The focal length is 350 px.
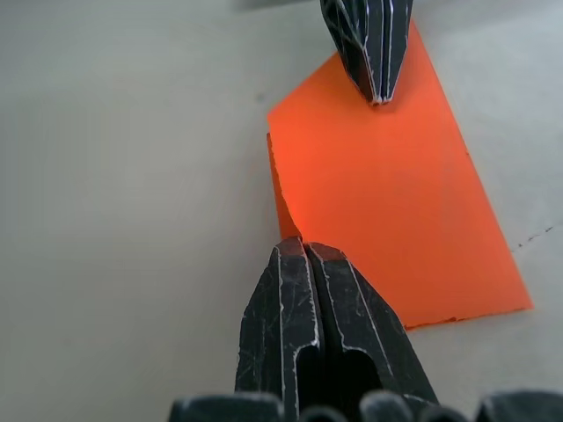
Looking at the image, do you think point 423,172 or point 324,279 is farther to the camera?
point 423,172

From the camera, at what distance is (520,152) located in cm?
11.2

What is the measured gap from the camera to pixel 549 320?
0.09 m

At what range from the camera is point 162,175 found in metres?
0.12

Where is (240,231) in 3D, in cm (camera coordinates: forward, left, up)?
(10.9, 1.3, -0.7)

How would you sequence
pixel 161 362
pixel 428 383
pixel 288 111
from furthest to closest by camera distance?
pixel 288 111 → pixel 161 362 → pixel 428 383

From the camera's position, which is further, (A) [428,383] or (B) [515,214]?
(B) [515,214]

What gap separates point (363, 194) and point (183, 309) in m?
0.07

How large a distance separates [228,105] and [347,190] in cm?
5.5

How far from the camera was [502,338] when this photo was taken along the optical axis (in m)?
0.09

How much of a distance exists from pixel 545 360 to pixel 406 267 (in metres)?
0.04

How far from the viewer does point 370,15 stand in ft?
0.38

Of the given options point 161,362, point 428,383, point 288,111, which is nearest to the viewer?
point 428,383

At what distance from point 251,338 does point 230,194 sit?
6.1 centimetres

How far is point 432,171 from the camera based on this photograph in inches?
4.46

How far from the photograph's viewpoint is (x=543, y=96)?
0.12m

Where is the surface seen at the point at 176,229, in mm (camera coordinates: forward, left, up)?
(112, 34, -7)

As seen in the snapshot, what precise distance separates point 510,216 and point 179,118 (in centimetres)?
11.8

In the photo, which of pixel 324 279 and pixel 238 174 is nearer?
pixel 324 279

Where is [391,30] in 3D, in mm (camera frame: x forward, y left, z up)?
(119, -38, 62)

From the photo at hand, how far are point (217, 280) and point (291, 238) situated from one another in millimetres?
26

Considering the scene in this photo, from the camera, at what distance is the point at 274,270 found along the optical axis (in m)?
0.08

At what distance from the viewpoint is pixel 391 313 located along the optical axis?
6.6cm
